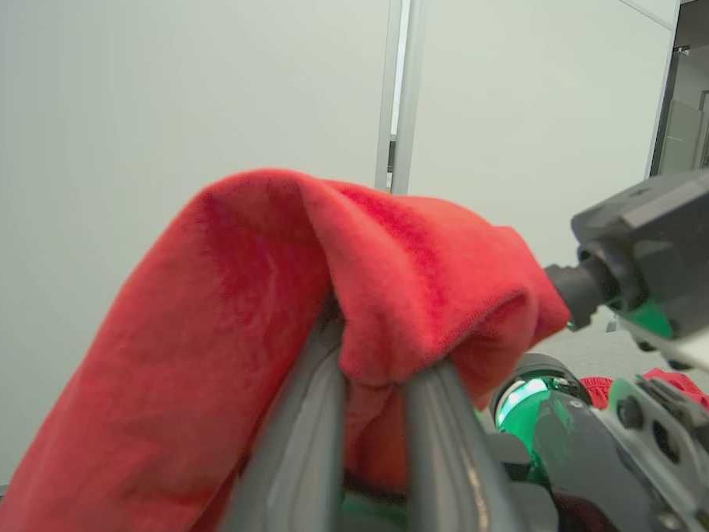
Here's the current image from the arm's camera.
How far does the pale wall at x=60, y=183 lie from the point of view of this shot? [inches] Approx. 23.3 inches.
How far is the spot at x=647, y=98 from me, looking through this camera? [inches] Approx. 48.3 inches.
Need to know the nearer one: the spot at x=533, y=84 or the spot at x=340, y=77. The spot at x=340, y=77.
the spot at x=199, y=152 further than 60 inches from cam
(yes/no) No.
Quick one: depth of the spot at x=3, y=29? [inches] Approx. 20.2 inches.
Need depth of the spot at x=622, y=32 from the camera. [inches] Approx. 42.9 inches.
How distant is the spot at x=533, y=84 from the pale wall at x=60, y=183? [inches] Approx. 42.6 inches.
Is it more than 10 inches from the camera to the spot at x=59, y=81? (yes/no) Yes.
